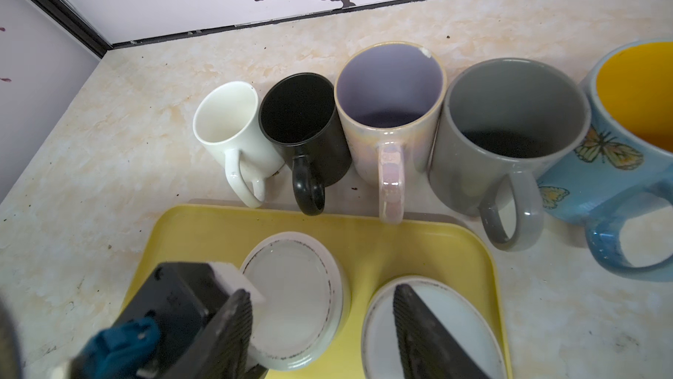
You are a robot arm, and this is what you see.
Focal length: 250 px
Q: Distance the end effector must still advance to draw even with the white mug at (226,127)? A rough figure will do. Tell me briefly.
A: Approx. 23 cm.
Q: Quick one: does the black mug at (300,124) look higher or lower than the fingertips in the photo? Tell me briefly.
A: The black mug at (300,124) is higher in the photo.
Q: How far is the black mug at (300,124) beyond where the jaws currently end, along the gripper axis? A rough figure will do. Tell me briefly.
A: 22 cm in the pointing direction.
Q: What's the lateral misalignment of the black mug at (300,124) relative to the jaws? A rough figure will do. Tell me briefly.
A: 2 cm to the left or so.
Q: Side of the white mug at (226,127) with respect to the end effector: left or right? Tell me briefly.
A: Hmm, left.
